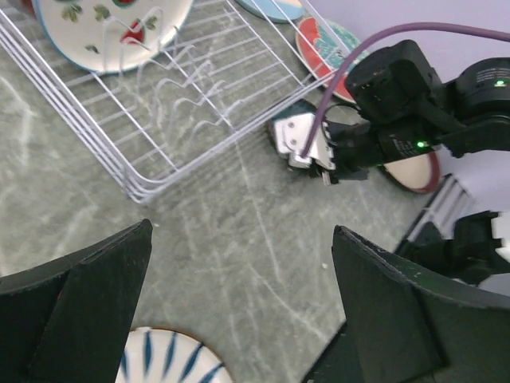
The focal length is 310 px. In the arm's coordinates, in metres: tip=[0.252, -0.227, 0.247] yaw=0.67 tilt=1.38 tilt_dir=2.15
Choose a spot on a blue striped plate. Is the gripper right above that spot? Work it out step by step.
Blue striped plate: pixel (158, 355)
Where the gripper would land: (151, 298)
Offset right in the image ≈ 0.014 m
Offset up in the image ≈ -0.055 m
Image right, in the arm's axes = (cos(yaw), sin(yaw)) = (cos(0.67), sin(0.67)) = (0.784, 0.621)
Image up, in the arm's axes = (-sin(yaw), cos(yaw)) = (-0.621, 0.784)
Move = offset right · image right + offset up · image up = 0.014 · (0.784, 0.621) + (-0.055) · (-0.621, 0.784) = (0.045, -0.034) m
New position = tip + move = (0.252, -0.227) + (0.045, -0.034) = (0.297, -0.261) m
Length of the move = √(0.045² + (-0.034)²) = 0.056 m
Lined up (within 0.02 m)? 0.056 ≥ 0.02, so no
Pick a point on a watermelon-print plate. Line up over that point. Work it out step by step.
Watermelon-print plate: pixel (107, 36)
Where the gripper would land: (151, 298)
Offset right in the image ≈ -0.111 m
Offset up in the image ≈ 0.283 m
Image right, in the arm's axes = (cos(yaw), sin(yaw)) = (cos(0.67), sin(0.67)) = (0.784, 0.621)
Image up, in the arm's axes = (-sin(yaw), cos(yaw)) = (-0.621, 0.784)
Move = offset right · image right + offset up · image up = -0.111 · (0.784, 0.621) + 0.283 · (-0.621, 0.784) = (-0.263, 0.153) m
New position = tip + move = (0.252, -0.227) + (-0.263, 0.153) = (-0.011, -0.074) m
Length of the move = √((-0.263)² + 0.153²) = 0.304 m
Lined up to begin with (within 0.02 m)? 0.304 ≥ 0.02, so no
